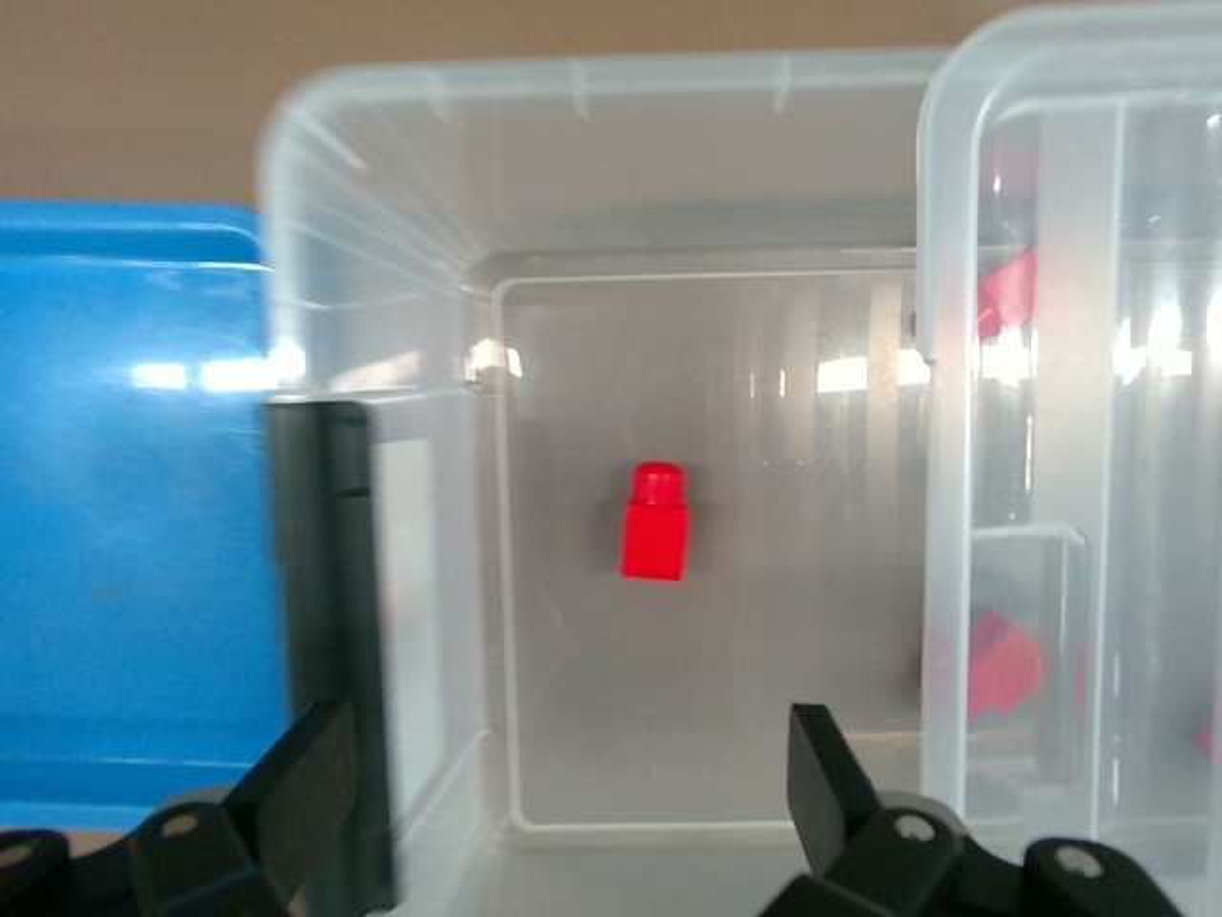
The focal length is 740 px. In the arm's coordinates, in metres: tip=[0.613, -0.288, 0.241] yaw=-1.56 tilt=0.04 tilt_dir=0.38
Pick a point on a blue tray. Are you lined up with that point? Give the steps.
Blue tray: pixel (142, 629)
Where the gripper would land: (605, 556)
Offset right in the picture: about -0.262 m
Offset up in the picture: about -0.038 m
Picture right, in the arm's axes = (cos(yaw), sin(yaw)) = (cos(-1.56), sin(-1.56)) = (0.011, -1.000)
Picture up, in the arm's axes = (-sin(yaw), cos(yaw)) = (1.000, 0.011)
Move = offset right * picture right + offset up * picture up = -0.262 * (0.011, -1.000) + (-0.038) * (1.000, 0.011) = (-0.041, 0.262) m
New position = tip + move = (0.613, -0.288) + (-0.041, 0.262) = (0.572, -0.026) m
Distance to move = sqrt((-0.041)^2 + 0.262^2) = 0.265 m
Lined up (within 0.02 m)? 0.265 >= 0.02, so no
